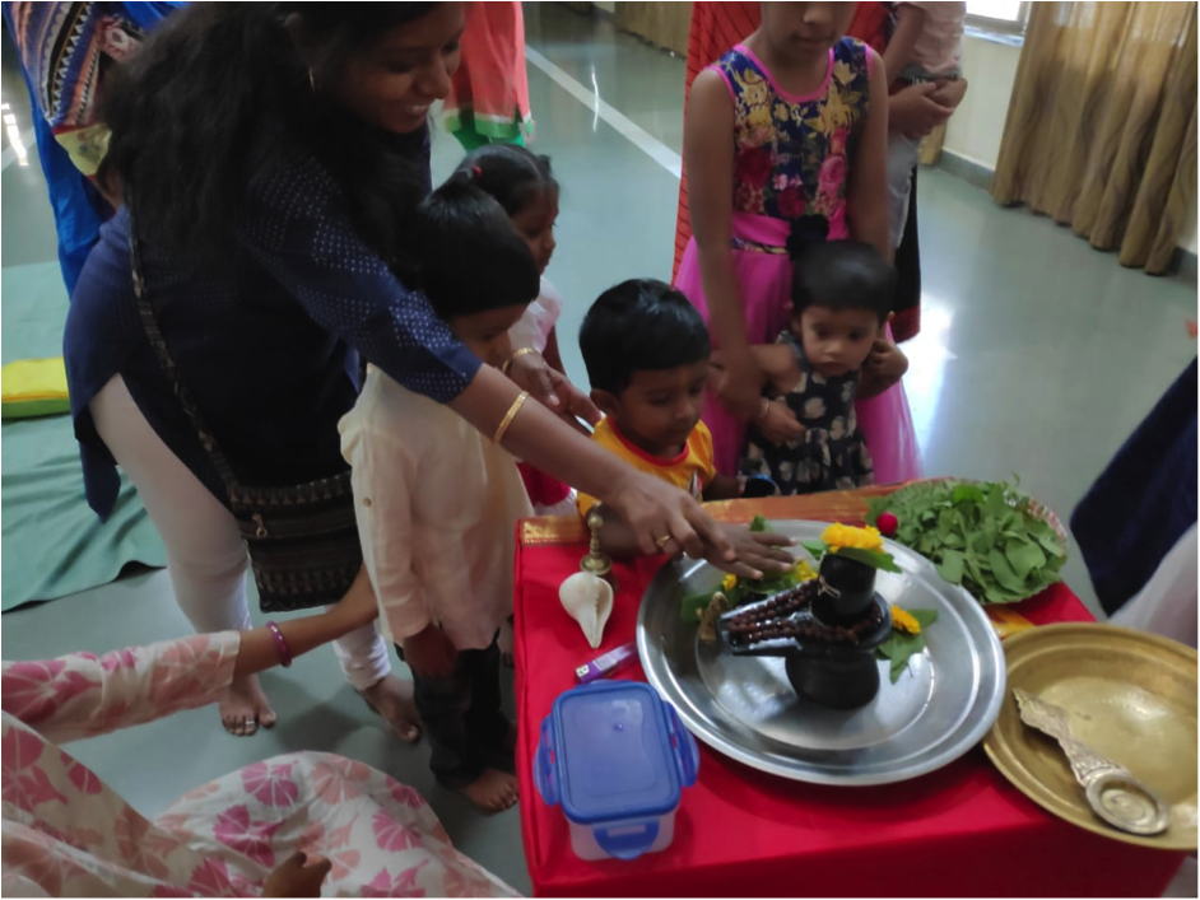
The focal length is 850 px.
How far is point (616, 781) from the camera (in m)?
0.634
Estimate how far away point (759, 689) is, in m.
0.734
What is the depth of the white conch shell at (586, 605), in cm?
83.4
